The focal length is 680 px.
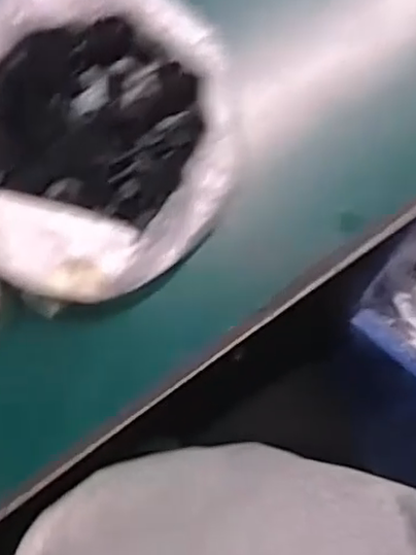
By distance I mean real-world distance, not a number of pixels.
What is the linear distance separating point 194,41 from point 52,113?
9.6 cm

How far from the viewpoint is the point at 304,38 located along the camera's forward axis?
0.56 metres

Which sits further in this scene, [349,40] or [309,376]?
[309,376]

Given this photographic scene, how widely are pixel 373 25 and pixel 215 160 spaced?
21.1 cm

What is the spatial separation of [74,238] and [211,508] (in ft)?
0.55

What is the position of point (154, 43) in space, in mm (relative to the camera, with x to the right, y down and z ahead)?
(-33, -134, 423)

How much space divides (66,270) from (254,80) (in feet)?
0.86

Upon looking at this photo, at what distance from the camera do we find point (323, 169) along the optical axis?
566mm

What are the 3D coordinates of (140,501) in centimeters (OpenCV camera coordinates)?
(-3.7, 12.5, 36.4)

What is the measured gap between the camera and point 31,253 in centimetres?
38.3

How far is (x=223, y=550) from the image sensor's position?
0.30 metres

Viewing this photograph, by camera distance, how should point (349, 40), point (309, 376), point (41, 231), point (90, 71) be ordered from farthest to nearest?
1. point (309, 376)
2. point (349, 40)
3. point (90, 71)
4. point (41, 231)

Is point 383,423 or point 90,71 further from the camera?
point 383,423

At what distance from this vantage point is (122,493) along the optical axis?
38.2cm

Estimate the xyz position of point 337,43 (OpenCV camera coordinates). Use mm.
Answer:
(93, -171, 559)

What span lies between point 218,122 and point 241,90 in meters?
0.16

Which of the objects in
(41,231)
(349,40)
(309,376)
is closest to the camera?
(41,231)

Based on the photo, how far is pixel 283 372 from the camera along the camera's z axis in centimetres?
61.5

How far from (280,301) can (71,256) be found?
13.3 cm

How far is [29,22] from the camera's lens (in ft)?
1.34

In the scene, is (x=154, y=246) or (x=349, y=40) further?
(x=349, y=40)

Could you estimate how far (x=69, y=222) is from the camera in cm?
38.5

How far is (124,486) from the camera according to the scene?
0.39 metres
